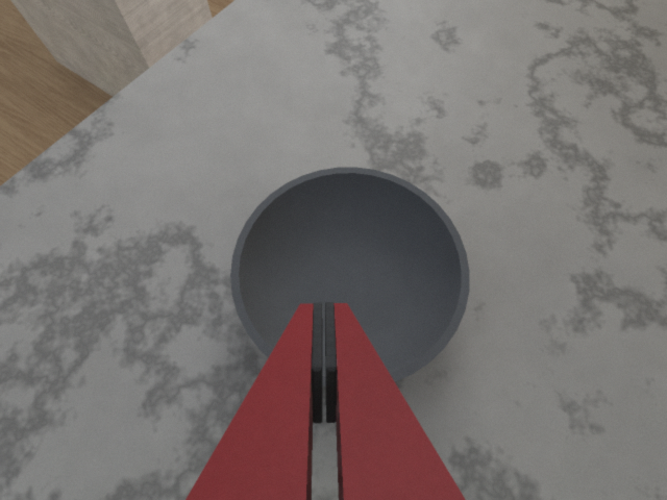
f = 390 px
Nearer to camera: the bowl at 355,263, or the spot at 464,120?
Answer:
The bowl at 355,263, it seems.
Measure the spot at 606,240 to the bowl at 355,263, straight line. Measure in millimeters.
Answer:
Around 112 millimeters.
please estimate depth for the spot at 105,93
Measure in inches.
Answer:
Roughly 57.3 inches from the viewpoint.
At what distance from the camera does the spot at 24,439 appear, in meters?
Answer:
About 0.141 meters from the camera.
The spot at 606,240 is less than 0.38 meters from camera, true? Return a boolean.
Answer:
True
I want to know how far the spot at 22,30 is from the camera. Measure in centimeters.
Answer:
I'd say 160.5 centimeters.
